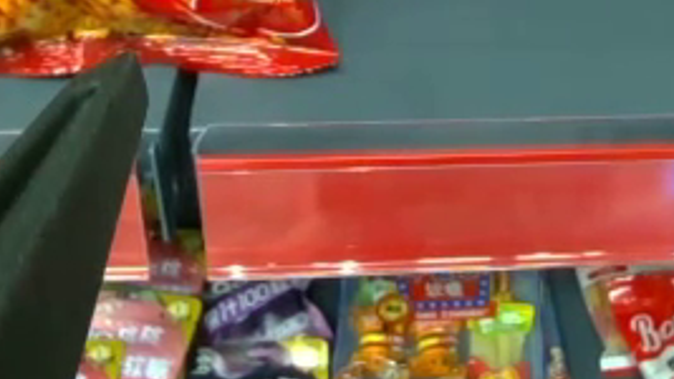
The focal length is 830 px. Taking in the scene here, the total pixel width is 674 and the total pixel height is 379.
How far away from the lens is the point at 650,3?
29.4cm

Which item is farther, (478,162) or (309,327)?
(309,327)

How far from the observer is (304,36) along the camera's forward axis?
10.74 inches

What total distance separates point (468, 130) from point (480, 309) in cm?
42.2

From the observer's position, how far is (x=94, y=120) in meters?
0.110

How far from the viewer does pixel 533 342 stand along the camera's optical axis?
63.6 centimetres

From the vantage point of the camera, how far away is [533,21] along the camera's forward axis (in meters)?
0.289

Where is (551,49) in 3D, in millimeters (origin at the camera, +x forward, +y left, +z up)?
(278, -74, 48)

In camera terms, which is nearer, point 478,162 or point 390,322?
point 478,162

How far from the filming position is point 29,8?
258 millimetres

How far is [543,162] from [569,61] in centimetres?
4.7

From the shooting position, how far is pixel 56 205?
0.096 metres

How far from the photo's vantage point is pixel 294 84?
27.2 cm

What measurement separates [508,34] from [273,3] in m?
0.083

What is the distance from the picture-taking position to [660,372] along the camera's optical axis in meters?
0.618

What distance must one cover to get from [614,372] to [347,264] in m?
0.429

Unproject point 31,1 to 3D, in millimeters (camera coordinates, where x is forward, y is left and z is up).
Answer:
(255, 92, 57)

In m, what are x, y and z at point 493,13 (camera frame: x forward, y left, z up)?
(0.292, -0.057, 0.063)

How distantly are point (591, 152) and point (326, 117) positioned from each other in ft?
0.271

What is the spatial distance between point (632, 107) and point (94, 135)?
19.6 centimetres
